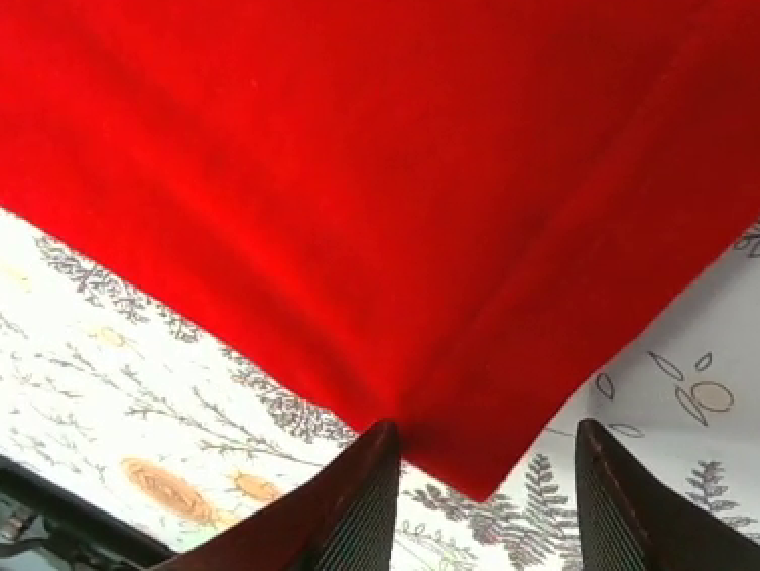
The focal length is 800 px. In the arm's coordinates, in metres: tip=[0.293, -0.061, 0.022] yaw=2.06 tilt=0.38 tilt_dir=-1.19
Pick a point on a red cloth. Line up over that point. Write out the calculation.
Red cloth: at (414, 111)
Where the gripper would land: (485, 435)
Offset right in the picture ~ -0.013 m
Offset up in the picture ~ 0.063 m
Picture right, in the arm's axes = (cos(yaw), sin(yaw)) = (cos(2.06), sin(2.06)) = (-0.470, 0.883)
Picture up, in the arm's axes = (-sin(yaw), cos(yaw)) = (-0.883, -0.470)
Move = offset right * picture right + offset up * picture up = -0.013 * (-0.470, 0.883) + 0.063 * (-0.883, -0.470) = (-0.050, -0.041) m
Goal = tip + move = (0.293, -0.061) + (-0.050, -0.041) = (0.243, -0.102) m
Length of the move = sqrt((-0.050)**2 + (-0.041)**2) = 0.065 m
Lined up before moving (within 0.02 m)? 0.065 >= 0.02, so no
